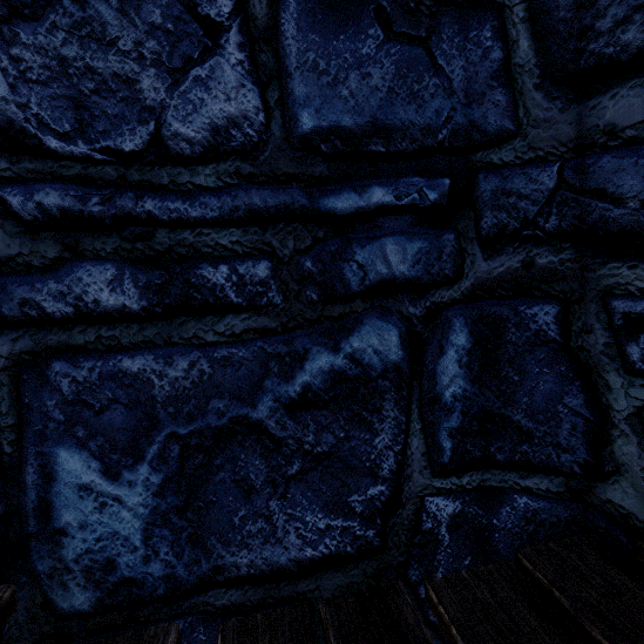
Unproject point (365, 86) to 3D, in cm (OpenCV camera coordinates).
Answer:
(13, -69, 108)

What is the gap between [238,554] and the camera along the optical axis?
3.87ft

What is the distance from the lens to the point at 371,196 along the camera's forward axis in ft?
3.68

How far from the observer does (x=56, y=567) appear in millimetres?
1075

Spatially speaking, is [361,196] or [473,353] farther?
[473,353]

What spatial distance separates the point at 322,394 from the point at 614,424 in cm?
89

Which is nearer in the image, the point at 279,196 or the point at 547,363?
the point at 279,196

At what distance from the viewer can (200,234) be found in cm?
104

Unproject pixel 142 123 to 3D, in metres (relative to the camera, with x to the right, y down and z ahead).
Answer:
(-0.48, -0.53, 0.98)

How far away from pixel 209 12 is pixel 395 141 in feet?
2.01

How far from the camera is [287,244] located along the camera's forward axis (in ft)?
3.58

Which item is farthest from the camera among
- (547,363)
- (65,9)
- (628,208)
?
(547,363)

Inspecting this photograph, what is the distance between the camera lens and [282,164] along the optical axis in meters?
1.06

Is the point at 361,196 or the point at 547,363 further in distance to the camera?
the point at 547,363

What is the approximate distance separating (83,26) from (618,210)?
4.95 ft

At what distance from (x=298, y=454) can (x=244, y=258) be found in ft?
2.04

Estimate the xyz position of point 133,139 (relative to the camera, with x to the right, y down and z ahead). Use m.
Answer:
(-0.50, -0.49, 0.98)

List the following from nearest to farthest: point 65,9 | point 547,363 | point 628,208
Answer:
1. point 65,9
2. point 628,208
3. point 547,363

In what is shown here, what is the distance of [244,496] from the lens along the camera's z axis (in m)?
1.16

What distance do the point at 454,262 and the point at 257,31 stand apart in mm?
875

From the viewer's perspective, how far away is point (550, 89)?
43.2 inches

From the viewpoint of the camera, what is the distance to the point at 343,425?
119 centimetres

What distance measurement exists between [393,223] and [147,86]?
0.77m
